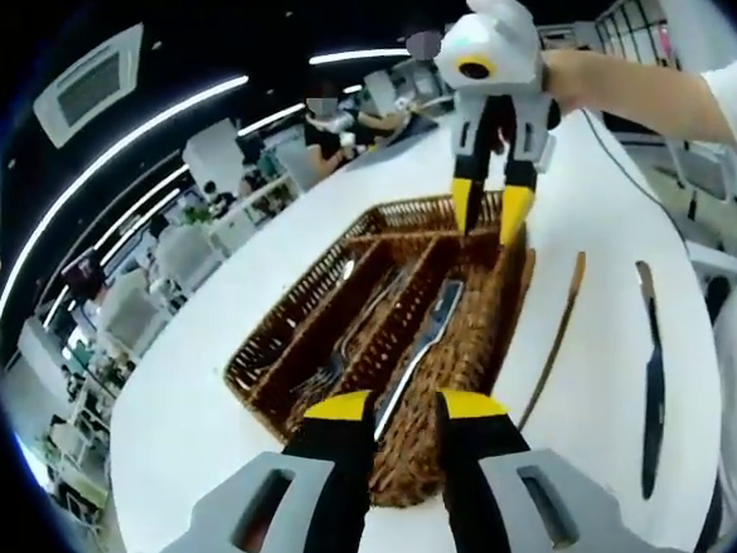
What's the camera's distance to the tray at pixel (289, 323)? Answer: ~33.0 centimeters.
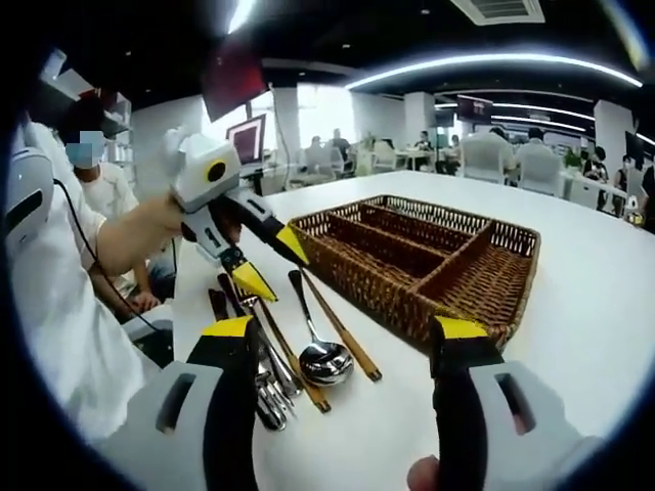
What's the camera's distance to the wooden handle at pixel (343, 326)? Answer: ~20.2 centimeters.
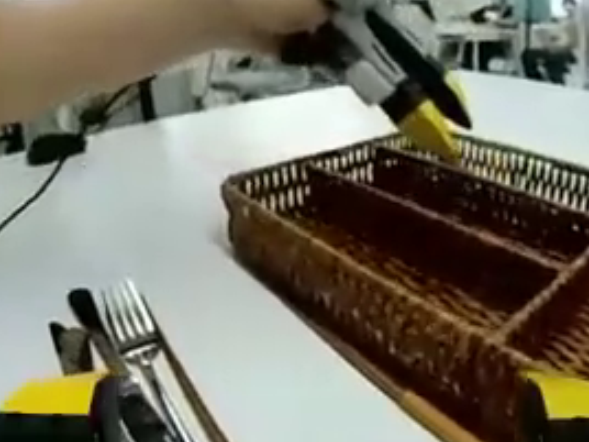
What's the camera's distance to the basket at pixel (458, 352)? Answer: ~19.1 centimeters.
